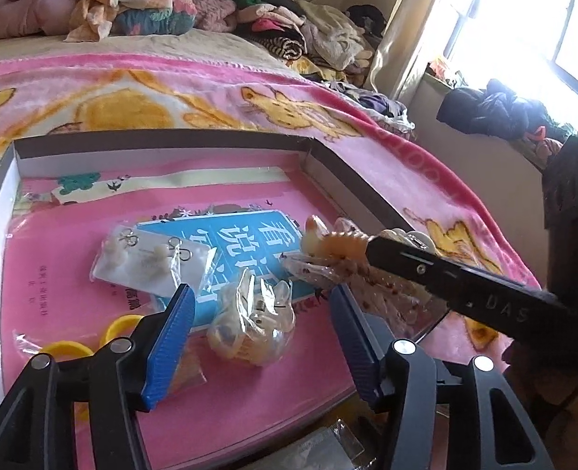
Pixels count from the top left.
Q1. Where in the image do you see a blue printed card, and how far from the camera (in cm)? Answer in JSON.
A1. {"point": [234, 260], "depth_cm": 18.4}

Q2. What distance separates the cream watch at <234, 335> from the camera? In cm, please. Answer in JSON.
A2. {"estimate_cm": null}

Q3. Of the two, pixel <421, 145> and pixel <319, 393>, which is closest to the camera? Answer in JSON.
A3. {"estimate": "pixel <319, 393>"}

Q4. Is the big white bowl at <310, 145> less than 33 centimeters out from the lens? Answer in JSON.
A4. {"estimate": null}

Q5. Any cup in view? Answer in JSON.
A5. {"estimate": false}

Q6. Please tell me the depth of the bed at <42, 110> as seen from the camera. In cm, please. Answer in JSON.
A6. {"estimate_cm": 22.8}

